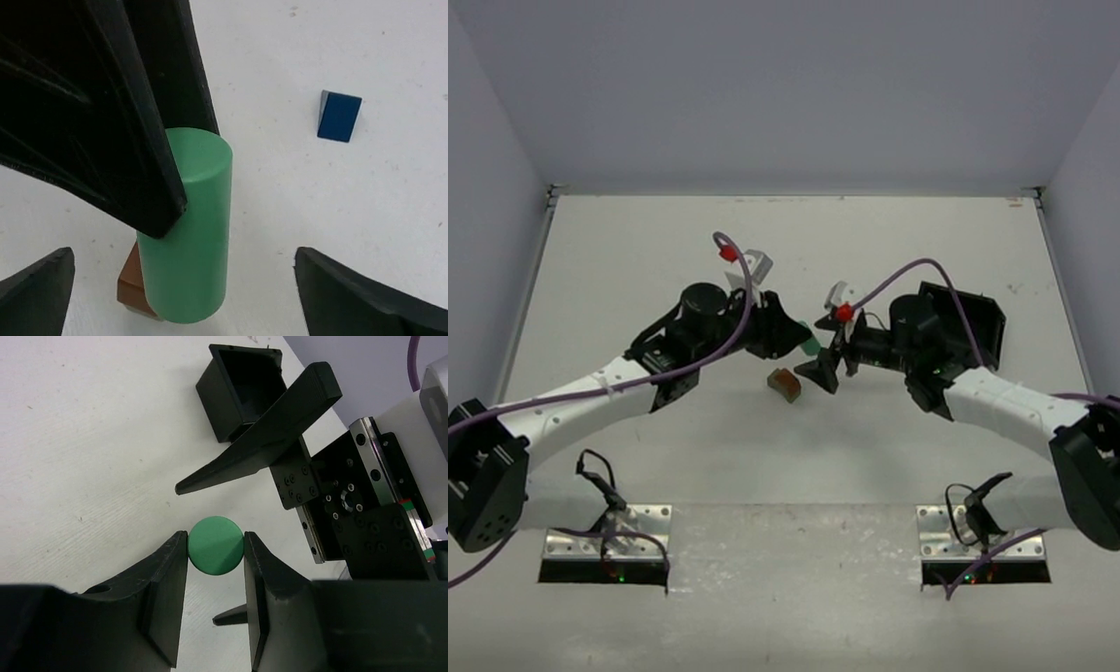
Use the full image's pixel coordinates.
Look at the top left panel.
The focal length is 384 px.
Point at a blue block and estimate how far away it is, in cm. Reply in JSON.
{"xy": [340, 115], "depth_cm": 34.3}
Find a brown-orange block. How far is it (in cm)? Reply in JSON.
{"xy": [132, 293], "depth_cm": 24.9}
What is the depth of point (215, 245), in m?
0.127
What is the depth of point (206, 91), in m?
0.127
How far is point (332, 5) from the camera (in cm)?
43.6
